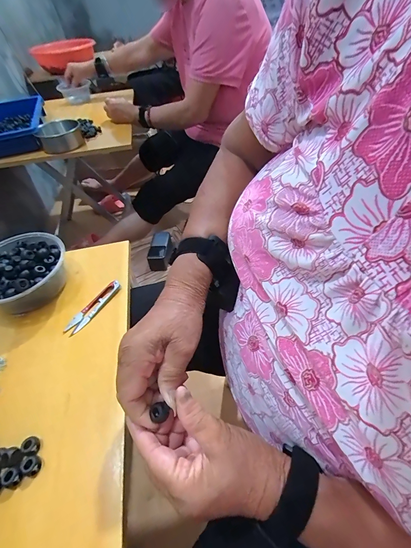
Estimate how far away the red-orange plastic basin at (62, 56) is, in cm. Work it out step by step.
Opposite edges: (31, 55), (95, 41)
Real size ≈ 33.3 cm
Size in the image = √((95 - 31)² + (55 - 41)²) = 66 px
Focal length ≈ 280 px
Depth = focal length × real size / size in the image = 280 × 33.3 / 66 = 141.3 cm
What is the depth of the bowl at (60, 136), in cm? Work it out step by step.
Opposite edges: (36, 136), (82, 136)
Real size ≈ 13.8 cm
Size in the image = 82 - 36 = 46 px
Depth = focal length × real size / size in the image = 280 × 13.8 / 46 = 84.0 cm
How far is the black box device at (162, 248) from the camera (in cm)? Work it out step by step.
Opposite edges: (167, 231), (155, 271)
Real size ≈ 13.1 cm
Size in the image = √((167 - 155)² + (271 - 231)²) = 42 px
Depth = focal length × real size / size in the image = 280 × 13.1 / 42 = 87.3 cm
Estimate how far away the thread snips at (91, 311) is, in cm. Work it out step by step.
Opposite edges: (65, 333), (118, 281)
Real size ≈ 11.0 cm
Size in the image = √((118 - 65)² + (333 - 281)²) = 74 px
Depth = focal length × real size / size in the image = 280 × 11.0 / 74 = 41.6 cm
